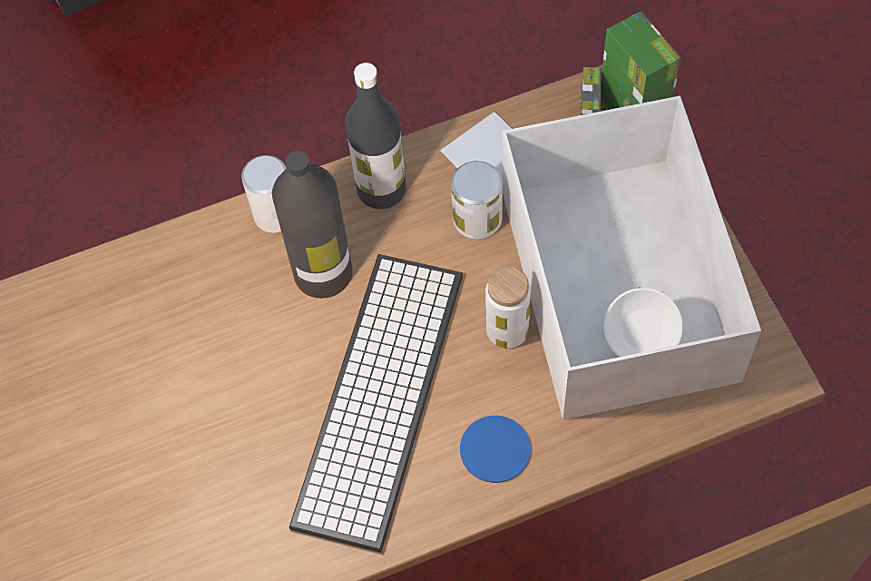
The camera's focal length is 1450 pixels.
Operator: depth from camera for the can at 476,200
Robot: 2.08 m
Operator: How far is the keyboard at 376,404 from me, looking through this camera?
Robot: 2.04 m
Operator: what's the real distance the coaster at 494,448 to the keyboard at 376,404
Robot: 0.18 m
